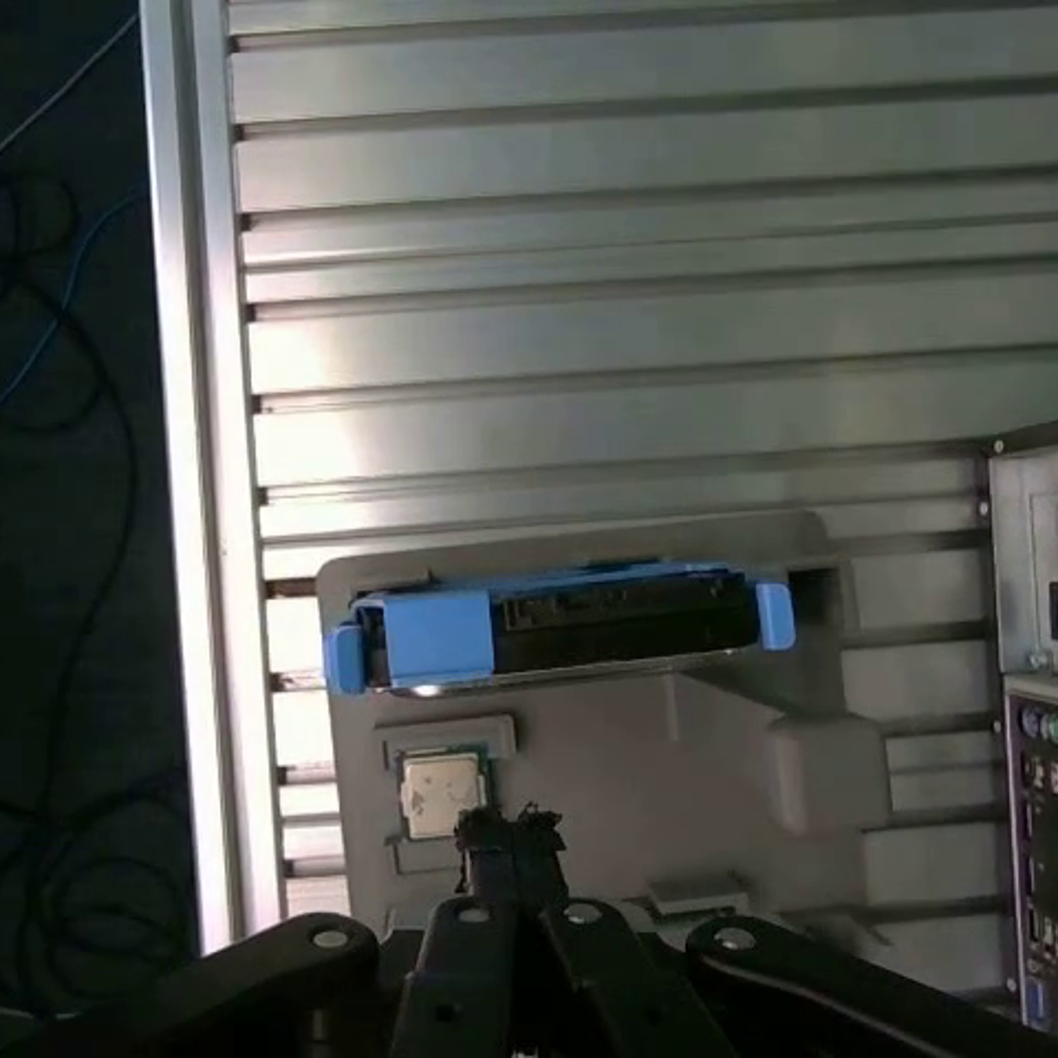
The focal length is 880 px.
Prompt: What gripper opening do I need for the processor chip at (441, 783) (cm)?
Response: 3.4 centimetres

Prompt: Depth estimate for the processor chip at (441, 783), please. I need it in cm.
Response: The camera is 35.0 centimetres from the processor chip at (441, 783).

